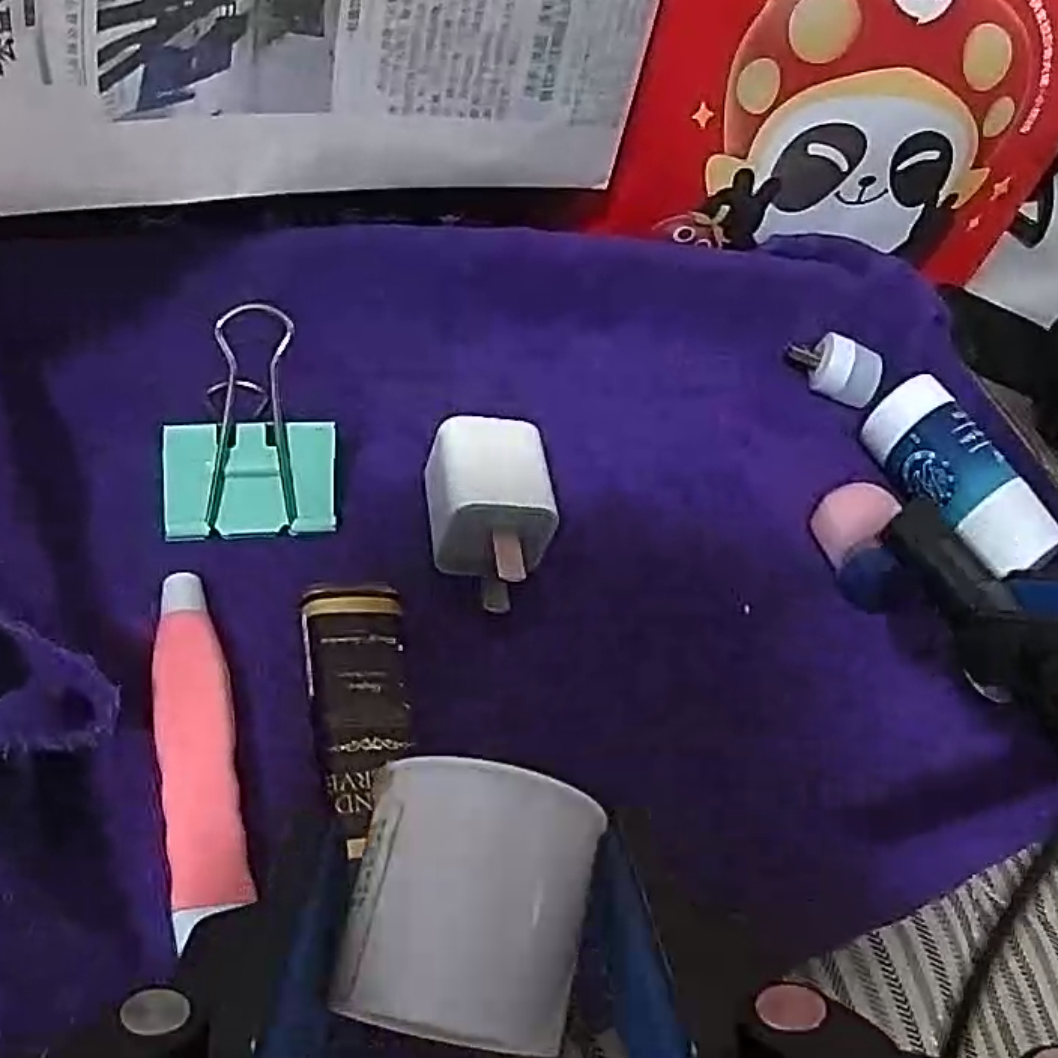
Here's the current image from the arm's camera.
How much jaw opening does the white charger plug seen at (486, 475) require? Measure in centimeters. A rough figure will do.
~3 cm.
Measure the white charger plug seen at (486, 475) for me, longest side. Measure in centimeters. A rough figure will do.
~5 cm.
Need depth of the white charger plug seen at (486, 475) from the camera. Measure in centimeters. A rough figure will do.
~21 cm.
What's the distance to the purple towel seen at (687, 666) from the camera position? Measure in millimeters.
~229 mm.
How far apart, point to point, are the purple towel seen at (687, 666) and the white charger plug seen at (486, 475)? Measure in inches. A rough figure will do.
~3 in.
